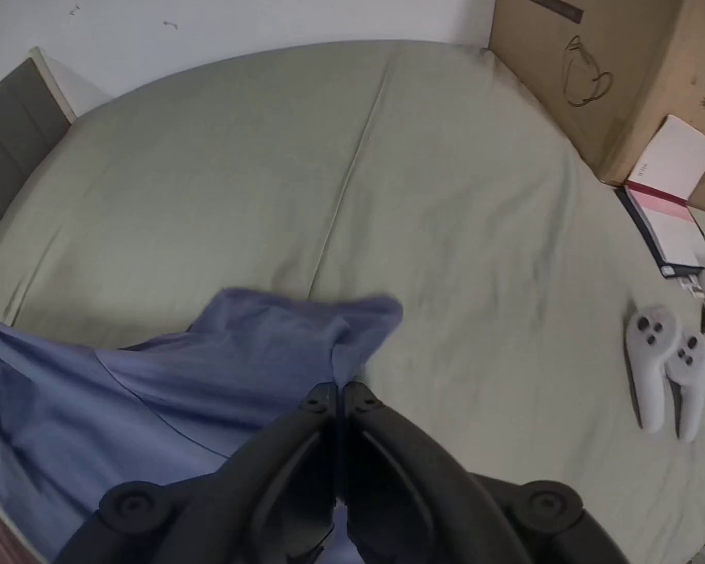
**Question:** In the actual world, the point at (447, 148) is how far from the point at (173, 39)? (in m) Just the number.
**Answer:** 0.877

**Question:** Next: the point at (292, 64) or the point at (475, 349), which is closer to the camera?
**Answer:** point at (475, 349)

**Question:** Need the closer of the point at (548, 257) and the point at (280, 176) to the camera.
**Answer:** point at (548, 257)

**Question:** Depth estimate for the point at (173, 39), please. (in m) Just the number.
**Answer:** 0.558

**Question:** What's the z-distance of the point at (497, 171) from the camera? (in m) Just the number.
**Answer:** 0.331

